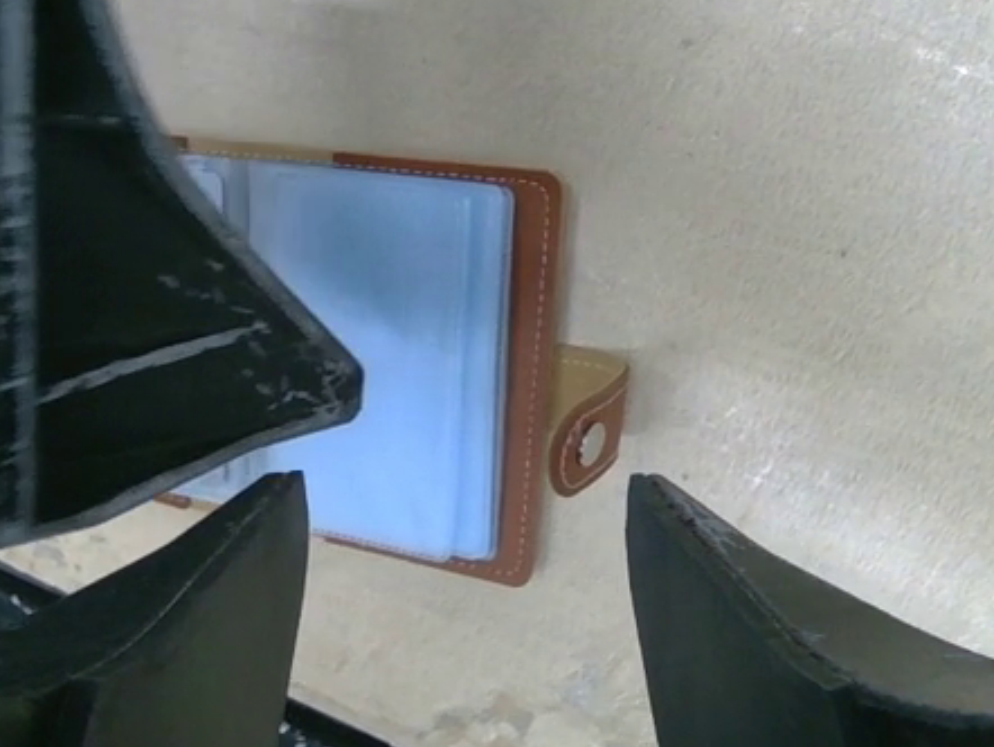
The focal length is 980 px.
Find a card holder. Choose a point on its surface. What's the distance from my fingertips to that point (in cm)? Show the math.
Where the fingertips would meet: pixel (464, 508), depth ≈ 14.8 cm
Card holder: pixel (414, 244), depth ≈ 23.0 cm
Ahead = object depth - fingertip depth = 23.0 - 14.8 = 8.2 cm
Right of the fingertips ≈ -1.3 cm
Down from the fingertips ≈ -4.8 cm
Distance = √(ahead² + right² + down²) = √(8.2² + (-1.3)² + (-4.8)²) = 9.6 cm
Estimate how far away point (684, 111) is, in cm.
21.4
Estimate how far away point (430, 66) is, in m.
0.231
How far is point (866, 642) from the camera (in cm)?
8.2
